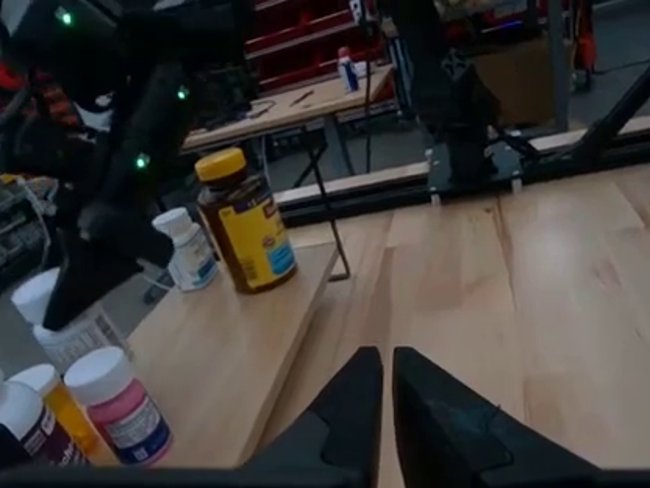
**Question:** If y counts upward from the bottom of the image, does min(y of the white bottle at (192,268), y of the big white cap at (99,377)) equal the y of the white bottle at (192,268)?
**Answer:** no

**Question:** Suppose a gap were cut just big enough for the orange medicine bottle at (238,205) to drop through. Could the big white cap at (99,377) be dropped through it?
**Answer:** yes

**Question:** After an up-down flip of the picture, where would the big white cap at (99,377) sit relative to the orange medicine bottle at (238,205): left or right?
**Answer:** left

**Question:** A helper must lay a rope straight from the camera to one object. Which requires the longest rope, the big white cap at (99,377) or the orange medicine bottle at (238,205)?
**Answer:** the orange medicine bottle

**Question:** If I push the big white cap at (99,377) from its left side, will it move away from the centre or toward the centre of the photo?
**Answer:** toward the centre

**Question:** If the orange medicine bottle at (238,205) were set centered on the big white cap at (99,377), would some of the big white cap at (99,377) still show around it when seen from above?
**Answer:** no

